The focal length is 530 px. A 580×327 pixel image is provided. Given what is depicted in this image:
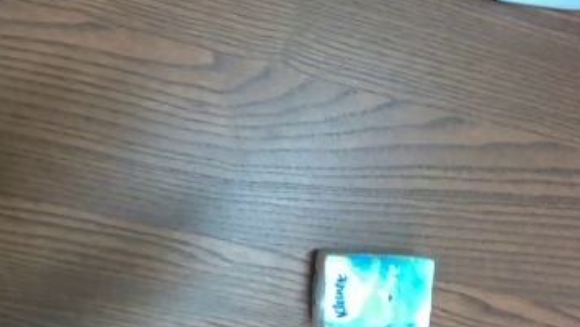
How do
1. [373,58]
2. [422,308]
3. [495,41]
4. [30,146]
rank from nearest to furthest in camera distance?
[30,146] → [422,308] → [373,58] → [495,41]

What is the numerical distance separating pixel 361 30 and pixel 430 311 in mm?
206

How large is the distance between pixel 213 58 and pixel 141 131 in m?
0.069

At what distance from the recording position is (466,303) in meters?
0.399

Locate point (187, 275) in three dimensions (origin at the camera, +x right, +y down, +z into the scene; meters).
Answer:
(-0.069, 0.075, 0.346)

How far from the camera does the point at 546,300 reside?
41.7 cm

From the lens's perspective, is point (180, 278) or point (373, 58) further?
point (373, 58)

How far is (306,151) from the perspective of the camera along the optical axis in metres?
0.373

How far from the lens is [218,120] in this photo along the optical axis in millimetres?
357

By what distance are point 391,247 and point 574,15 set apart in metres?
0.227

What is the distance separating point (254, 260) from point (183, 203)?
0.062 meters

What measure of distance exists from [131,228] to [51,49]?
0.415 feet

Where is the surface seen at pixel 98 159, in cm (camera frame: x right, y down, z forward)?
(-12.5, -0.3, 33.4)

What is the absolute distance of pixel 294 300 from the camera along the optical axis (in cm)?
36.5

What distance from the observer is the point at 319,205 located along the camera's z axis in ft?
1.223

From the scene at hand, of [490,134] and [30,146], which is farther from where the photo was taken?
[490,134]

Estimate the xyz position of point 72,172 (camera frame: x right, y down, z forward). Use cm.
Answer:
(-14.1, 0.6, 32.9)

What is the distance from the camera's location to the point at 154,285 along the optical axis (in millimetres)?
340

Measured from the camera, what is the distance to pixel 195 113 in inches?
13.91

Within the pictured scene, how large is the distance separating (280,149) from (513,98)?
182mm

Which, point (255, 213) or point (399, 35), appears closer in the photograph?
point (255, 213)

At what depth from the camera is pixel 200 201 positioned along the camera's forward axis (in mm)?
351

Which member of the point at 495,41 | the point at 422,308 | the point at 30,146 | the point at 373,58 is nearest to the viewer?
the point at 30,146
